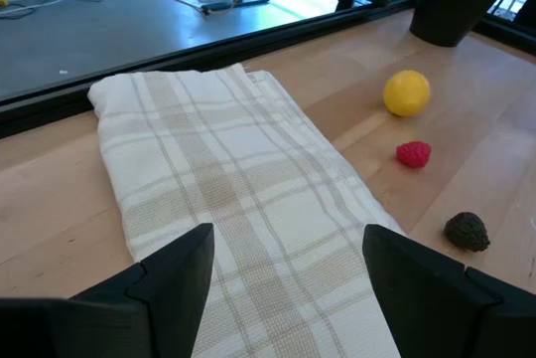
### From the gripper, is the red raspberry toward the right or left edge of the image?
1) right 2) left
1) right

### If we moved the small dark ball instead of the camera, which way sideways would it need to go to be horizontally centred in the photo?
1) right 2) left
2) left

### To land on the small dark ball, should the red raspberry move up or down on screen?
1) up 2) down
2) down

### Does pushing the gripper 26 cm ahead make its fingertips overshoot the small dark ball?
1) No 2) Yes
2) Yes

